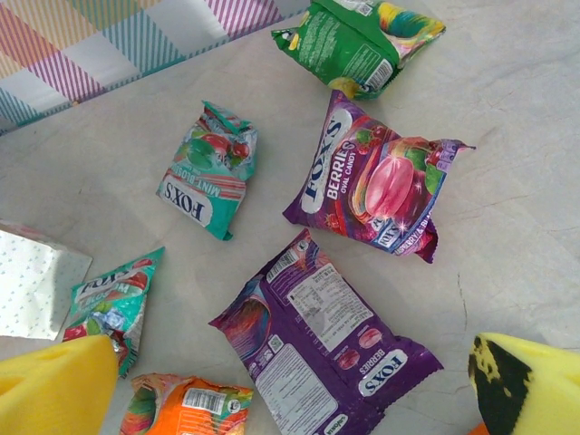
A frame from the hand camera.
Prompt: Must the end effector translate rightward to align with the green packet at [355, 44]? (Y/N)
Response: Y

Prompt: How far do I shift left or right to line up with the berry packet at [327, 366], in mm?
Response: right: 31 millimeters

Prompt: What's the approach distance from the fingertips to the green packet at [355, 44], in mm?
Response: about 322 millimeters

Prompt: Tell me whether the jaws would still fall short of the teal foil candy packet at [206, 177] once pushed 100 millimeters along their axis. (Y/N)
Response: Y

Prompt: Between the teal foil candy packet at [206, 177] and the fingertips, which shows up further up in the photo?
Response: the teal foil candy packet at [206, 177]

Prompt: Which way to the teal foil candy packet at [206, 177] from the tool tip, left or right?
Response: left

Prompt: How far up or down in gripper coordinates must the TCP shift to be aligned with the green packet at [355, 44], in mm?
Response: up: 72 millimeters

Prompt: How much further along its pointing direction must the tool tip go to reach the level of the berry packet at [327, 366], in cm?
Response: about 13.0 centimeters

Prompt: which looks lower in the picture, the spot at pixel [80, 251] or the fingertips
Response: the fingertips

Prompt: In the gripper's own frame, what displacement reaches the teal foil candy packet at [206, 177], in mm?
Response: left: 88 millimeters, then down: 57 millimeters, then forward: 295 millimeters

